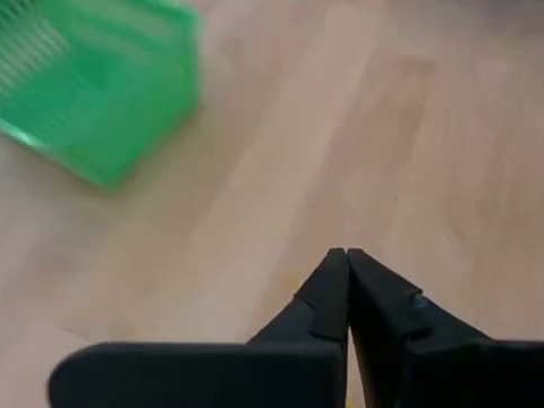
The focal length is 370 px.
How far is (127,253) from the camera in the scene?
0.660ft

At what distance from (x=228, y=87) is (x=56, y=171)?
12.1 centimetres

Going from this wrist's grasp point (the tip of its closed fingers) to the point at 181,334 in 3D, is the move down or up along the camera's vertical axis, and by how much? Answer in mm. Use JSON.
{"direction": "down", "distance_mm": 41}

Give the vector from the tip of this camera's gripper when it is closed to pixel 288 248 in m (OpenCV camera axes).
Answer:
(-0.013, 0.003, 0.084)

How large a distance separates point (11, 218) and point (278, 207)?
0.151 meters

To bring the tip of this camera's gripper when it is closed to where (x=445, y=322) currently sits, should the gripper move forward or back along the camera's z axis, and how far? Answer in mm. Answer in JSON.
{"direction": "back", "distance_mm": 47}

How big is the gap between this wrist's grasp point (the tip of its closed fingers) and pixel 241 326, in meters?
0.083

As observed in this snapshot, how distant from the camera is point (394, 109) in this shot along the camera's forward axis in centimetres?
23.5

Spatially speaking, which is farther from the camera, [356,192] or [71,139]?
[356,192]

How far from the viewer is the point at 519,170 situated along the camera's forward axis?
7.84 inches

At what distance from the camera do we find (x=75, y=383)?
0.038 m

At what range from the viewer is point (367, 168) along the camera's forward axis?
0.212 metres

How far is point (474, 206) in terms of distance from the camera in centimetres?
19.0

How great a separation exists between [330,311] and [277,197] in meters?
0.144

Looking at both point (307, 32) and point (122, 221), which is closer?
point (122, 221)

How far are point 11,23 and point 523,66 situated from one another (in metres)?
0.355

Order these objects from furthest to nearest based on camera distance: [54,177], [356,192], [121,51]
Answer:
[121,51] → [54,177] → [356,192]

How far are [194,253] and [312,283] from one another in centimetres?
12.6

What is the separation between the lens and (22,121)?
0.261m

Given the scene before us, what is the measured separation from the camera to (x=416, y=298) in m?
0.070

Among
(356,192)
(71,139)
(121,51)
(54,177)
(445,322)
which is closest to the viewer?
(445,322)

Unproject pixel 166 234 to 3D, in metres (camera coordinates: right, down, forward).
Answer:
(-0.056, 0.016, 0.205)

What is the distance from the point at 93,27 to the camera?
26.9 centimetres

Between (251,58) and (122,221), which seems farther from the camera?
(251,58)

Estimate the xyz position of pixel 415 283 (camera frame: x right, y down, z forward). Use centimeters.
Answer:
(7.0, 3.9, 17.3)

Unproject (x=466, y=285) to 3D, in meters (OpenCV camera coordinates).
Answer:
(0.095, 0.040, 0.169)

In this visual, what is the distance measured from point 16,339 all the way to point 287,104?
19.5cm
